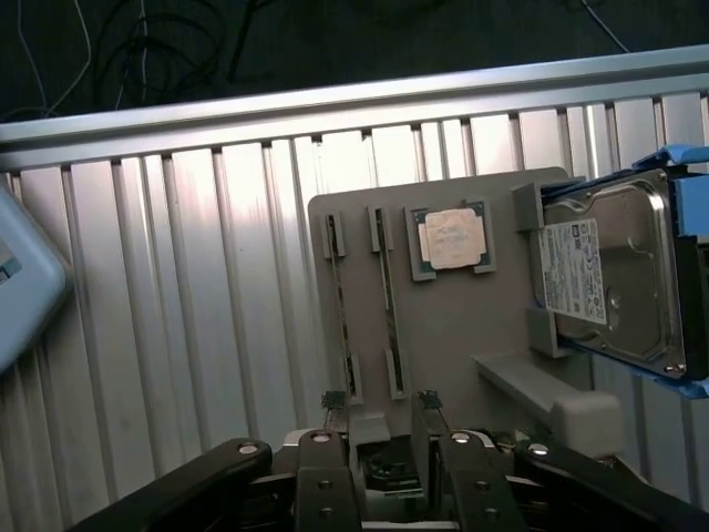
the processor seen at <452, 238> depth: 310 mm
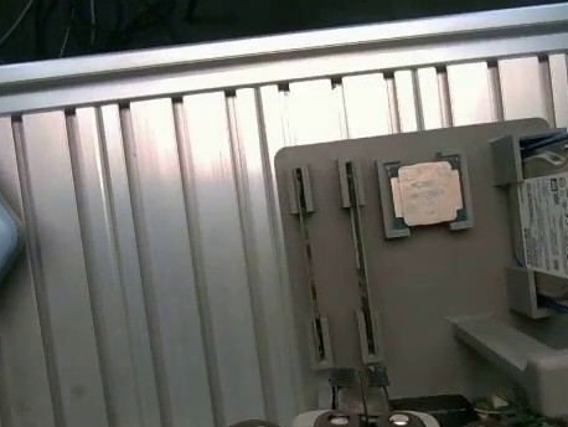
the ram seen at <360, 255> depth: 329 mm
